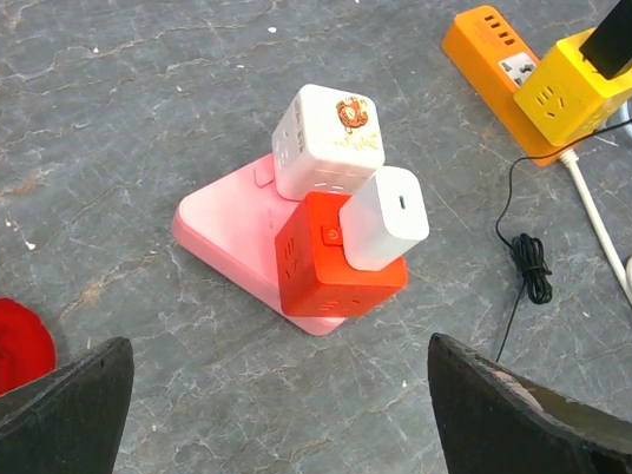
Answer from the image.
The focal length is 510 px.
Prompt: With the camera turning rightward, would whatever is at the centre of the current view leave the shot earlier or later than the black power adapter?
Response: earlier

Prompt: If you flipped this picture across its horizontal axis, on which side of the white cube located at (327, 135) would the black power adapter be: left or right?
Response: right

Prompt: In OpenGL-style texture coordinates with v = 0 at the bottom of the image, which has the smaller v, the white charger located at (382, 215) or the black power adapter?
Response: the white charger

